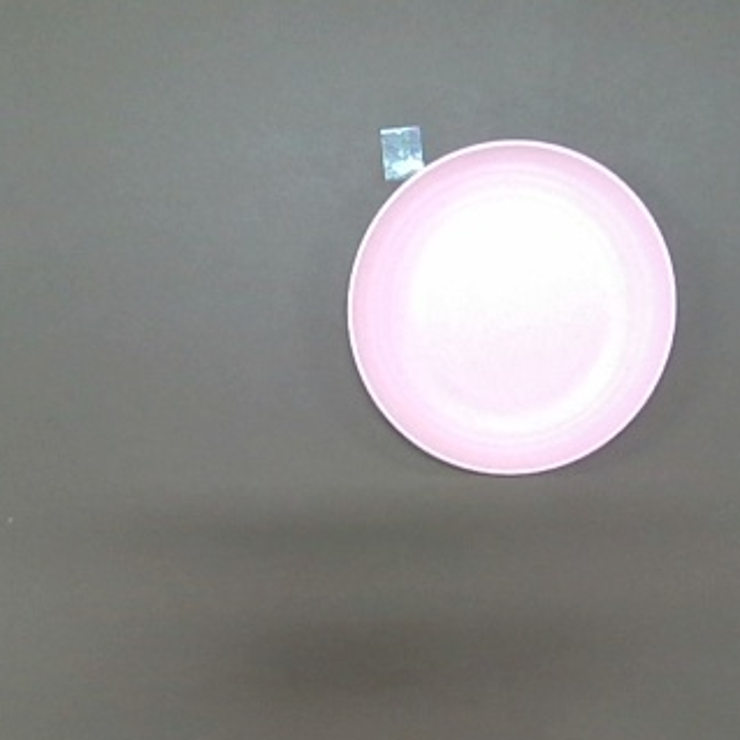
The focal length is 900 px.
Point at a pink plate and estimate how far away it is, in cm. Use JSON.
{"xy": [513, 288], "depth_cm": 55.6}
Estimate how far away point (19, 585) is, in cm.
60.4
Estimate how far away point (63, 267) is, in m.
0.561
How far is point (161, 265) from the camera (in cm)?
56.0
